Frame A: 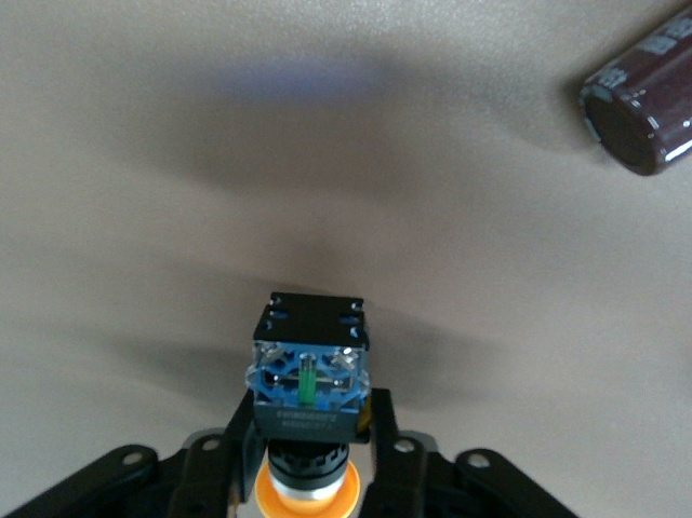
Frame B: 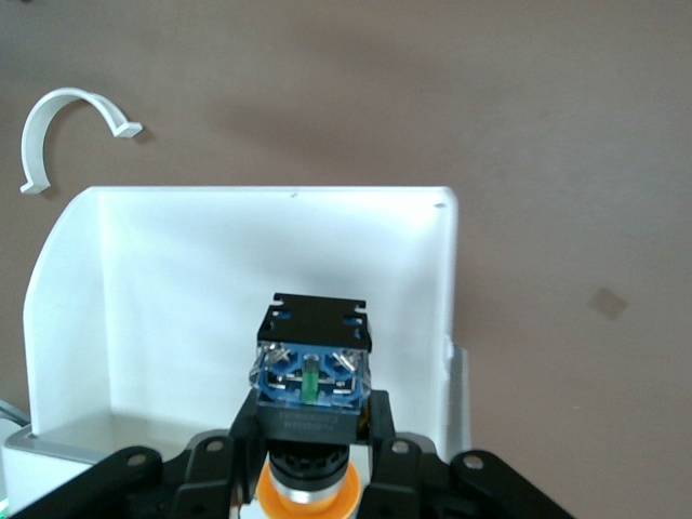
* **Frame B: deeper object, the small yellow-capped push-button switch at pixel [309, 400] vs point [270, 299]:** point [270, 299]
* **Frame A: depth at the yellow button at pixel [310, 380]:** 12.5cm
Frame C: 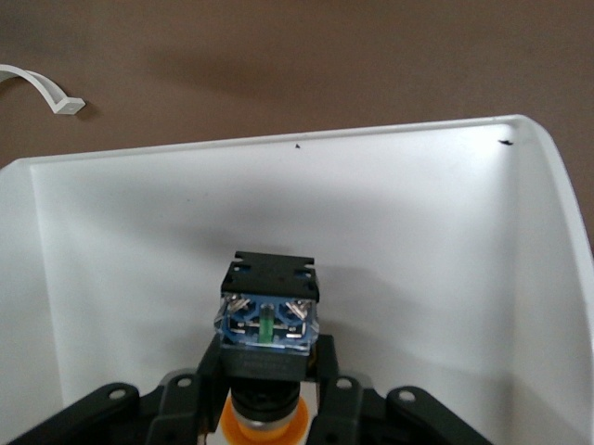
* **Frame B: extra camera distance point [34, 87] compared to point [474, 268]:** 11.0cm
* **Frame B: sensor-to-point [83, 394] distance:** 32.9cm
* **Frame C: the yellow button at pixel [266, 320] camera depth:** 12.9cm
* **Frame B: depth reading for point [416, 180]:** 44.9cm
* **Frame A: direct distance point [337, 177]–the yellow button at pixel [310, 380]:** 6.2cm
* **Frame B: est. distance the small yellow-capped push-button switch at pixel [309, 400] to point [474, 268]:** 35.1cm
